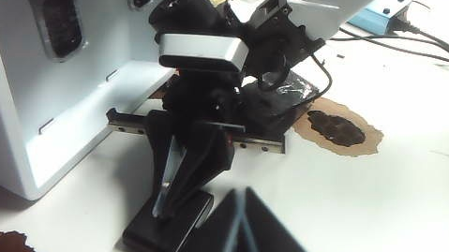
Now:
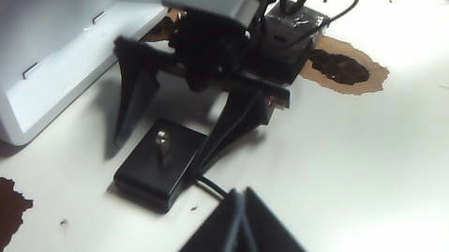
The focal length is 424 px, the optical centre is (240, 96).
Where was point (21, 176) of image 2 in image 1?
[32, 230]
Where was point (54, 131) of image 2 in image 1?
[66, 186]
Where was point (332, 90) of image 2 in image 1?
[329, 151]
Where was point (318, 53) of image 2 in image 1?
[316, 114]
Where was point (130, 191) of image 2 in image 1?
[138, 249]
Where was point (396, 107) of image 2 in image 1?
[390, 170]
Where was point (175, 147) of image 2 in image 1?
[182, 206]
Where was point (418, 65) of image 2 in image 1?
[411, 129]
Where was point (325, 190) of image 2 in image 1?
out of view
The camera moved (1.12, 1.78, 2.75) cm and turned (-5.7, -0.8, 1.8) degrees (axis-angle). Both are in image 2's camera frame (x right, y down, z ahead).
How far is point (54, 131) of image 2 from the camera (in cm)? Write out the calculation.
Same point in image 1: (66, 186)
Lens distortion: small
Without the rotation = (66, 186) rotated by (5.7, 0.8, -1.8) degrees = (78, 147)
Disparity in x = 78 - 54 = 24 px
Pixels from centre = 78 - 240 = -162 px
Depth = (focal length * move right - pixels from centre * move ahead) / disparity = (424 * 1.12 - (-162) * 2.75) / 24 = (474.88 - (-445.5)) / 24 = 920.38 / 24 = 38.3 cm
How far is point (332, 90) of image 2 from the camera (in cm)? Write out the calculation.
Same point in image 1: (329, 151)
Lens distortion: small
Without the rotation = (329, 151) rotated by (5.7, 0.8, -1.8) degrees = (336, 106)
Disparity in y = 106 - 90 = 16 px
Pixels from centre = 106 - 96 = 10 px
Depth = (focal length * move down - pixels from centre * move ahead) / disparity = (424 * 1.78 - 10 * 2.75) / 16 = (754.72 - 27.5) / 16 = 727.22 / 16 = 45.5 cm
